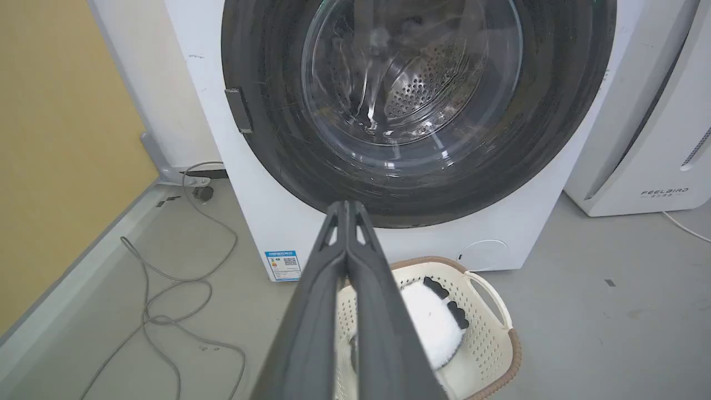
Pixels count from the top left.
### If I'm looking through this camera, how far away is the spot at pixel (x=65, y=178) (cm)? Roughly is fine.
It's about 68 cm away.

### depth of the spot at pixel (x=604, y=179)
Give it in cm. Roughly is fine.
It's 73 cm away.

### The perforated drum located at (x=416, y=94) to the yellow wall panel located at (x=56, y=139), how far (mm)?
About 889 mm apart.

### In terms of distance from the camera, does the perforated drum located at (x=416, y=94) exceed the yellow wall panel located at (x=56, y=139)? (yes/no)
No

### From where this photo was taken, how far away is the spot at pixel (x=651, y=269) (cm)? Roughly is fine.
I'd say 63 cm.

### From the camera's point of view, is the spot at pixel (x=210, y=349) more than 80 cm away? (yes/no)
No

